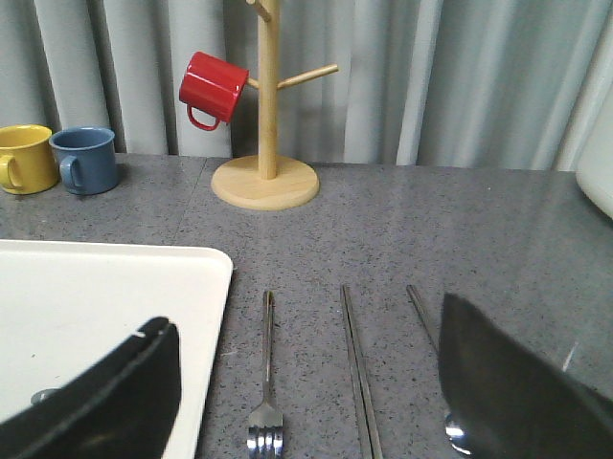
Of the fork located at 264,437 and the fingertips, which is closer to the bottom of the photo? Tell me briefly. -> The fork located at 264,437 is closer to the bottom edge than the fingertips.
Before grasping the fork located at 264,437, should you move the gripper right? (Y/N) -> N
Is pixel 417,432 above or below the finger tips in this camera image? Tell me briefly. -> In the camera image, pixel 417,432 is below the finger tips.
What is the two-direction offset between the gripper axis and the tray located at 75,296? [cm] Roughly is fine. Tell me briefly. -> You'd move 22cm left and 15cm down.
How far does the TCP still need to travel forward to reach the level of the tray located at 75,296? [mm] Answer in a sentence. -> Moving straight along its axis, the tool tip reaches the level of the tray located at 75,296 after 291mm.
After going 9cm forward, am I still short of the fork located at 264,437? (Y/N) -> Y
